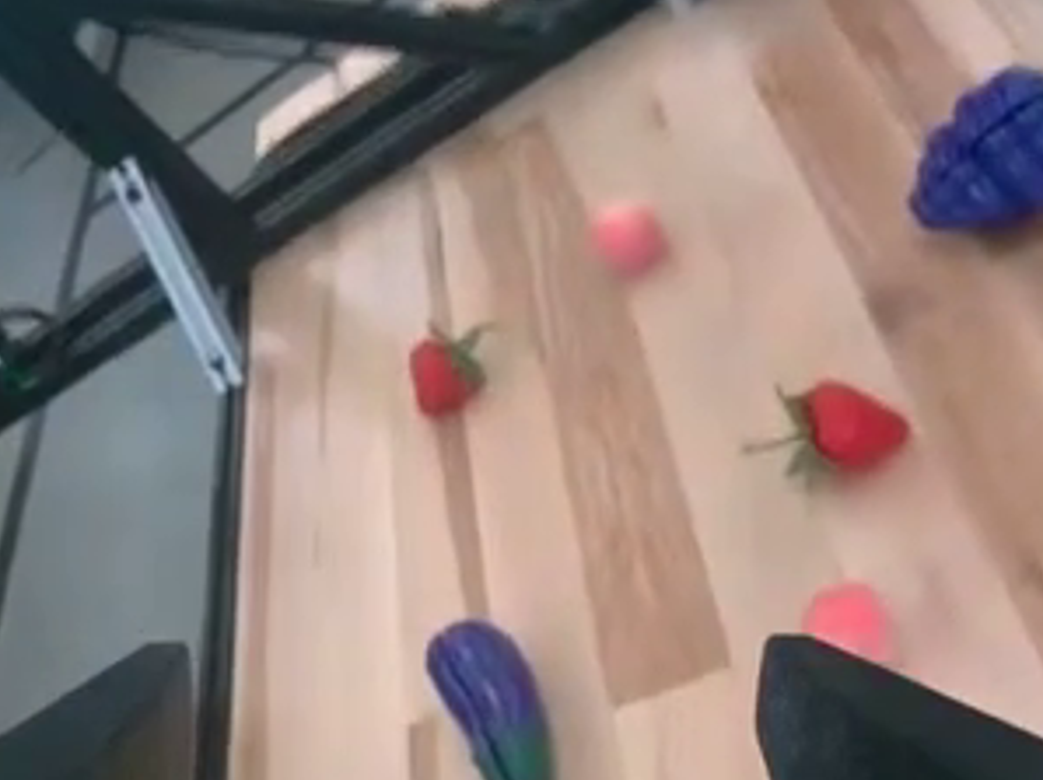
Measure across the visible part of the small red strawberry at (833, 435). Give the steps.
Physical size ~ 3.6 cm
Endpoints: (785, 407), (879, 462)
Apparent size = sqrt((879 - 785)**2 + (462 - 407)**2) = 109 px
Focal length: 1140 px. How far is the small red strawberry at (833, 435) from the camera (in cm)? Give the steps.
Depth = focal length * physical size / apparent size = 1140 * 3.6 / 109 = 37.7 cm
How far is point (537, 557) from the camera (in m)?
0.47
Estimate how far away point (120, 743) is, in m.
0.08
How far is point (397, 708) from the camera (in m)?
0.47
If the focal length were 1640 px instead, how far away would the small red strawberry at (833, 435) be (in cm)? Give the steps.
Depth = focal length * physical size / apparent size = 1640 * 3.6 / 109 = 54.2 cm
